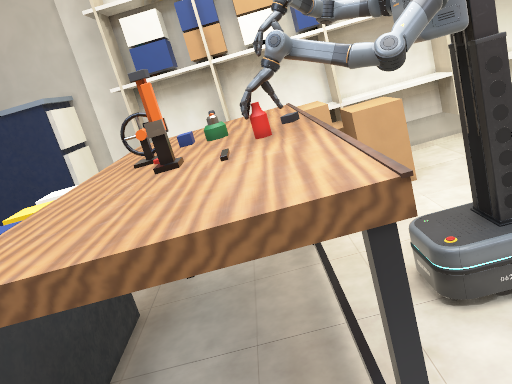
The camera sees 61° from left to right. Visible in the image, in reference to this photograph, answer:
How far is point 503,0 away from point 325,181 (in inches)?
164.53

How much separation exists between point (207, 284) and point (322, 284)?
0.72 m

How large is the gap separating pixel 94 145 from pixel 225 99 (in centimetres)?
134.4

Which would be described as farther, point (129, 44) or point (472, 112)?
point (129, 44)

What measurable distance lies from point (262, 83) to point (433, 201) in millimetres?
1775

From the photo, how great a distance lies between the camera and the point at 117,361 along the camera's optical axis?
195.9 cm

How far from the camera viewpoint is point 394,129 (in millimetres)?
3145

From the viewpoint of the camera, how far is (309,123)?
58.21 inches

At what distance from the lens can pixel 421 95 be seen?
4.10 m

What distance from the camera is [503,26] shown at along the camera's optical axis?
3.96 metres

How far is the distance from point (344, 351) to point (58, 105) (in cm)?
330.4

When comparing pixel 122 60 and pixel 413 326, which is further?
pixel 122 60

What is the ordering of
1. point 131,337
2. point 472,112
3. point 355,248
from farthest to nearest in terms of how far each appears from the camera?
point 355,248 > point 131,337 > point 472,112

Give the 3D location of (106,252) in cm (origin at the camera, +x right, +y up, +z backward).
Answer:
(-24.1, -9.7, -69.5)

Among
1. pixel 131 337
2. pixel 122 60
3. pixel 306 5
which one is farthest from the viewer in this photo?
pixel 122 60

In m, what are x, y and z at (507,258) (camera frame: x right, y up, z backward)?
(0.941, -0.249, -1.615)

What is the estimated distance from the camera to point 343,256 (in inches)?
93.32

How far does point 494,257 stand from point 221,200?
126.4 cm

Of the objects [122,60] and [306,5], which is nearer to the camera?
[306,5]

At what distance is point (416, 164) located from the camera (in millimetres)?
3623

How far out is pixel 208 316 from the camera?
2.15 metres

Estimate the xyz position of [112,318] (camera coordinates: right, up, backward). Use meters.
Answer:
(-0.673, -0.594, -2.026)

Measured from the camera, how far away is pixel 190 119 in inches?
161.78
